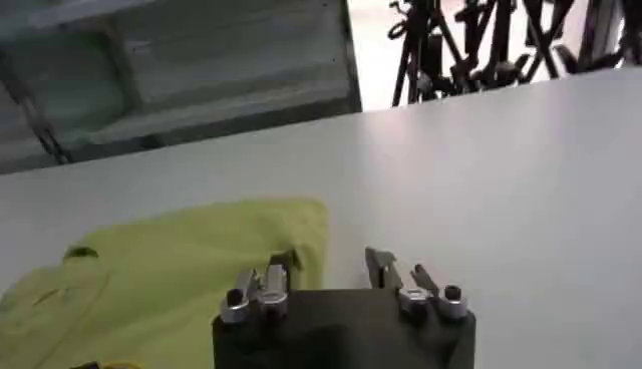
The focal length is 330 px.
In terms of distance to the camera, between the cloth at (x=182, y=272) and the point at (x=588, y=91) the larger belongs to the point at (x=588, y=91).
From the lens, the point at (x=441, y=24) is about 97.0cm away.
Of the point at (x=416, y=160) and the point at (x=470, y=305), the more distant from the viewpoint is the point at (x=416, y=160).
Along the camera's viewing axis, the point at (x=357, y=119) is 52.7cm out.
